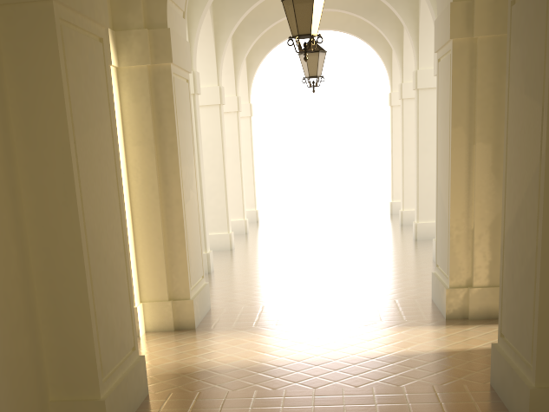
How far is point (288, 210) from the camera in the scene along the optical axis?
32056mm

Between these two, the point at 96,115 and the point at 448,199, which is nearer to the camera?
the point at 96,115

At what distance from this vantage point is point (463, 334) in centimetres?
960

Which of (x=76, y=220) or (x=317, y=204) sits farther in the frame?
(x=317, y=204)

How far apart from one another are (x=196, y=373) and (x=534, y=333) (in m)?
3.87

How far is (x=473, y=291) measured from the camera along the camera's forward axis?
10.4 metres

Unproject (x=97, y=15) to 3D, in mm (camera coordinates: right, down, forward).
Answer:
(-1568, -1646, 7147)

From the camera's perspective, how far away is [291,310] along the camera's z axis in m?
11.7

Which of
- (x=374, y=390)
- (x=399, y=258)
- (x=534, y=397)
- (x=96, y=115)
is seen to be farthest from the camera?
(x=399, y=258)

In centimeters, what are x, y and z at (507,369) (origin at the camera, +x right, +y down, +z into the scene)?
(210, 145, 678)

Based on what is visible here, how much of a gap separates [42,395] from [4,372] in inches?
29.4

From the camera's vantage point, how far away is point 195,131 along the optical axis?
51.9 ft

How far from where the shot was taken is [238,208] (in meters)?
23.6

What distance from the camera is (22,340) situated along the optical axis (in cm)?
589

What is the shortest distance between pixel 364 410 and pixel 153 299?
4636 mm

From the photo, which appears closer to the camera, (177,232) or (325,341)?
(325,341)

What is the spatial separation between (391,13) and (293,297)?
12.6 meters

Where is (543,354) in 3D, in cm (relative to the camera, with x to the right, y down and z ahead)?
(213, 116, 602)

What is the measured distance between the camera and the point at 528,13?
652 centimetres

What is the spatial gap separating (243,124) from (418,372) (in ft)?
65.4

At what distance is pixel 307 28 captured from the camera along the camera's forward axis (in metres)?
8.76

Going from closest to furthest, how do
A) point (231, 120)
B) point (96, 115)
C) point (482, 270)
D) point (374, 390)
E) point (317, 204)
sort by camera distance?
point (96, 115) → point (374, 390) → point (482, 270) → point (231, 120) → point (317, 204)

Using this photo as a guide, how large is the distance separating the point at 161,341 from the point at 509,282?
16.1 feet
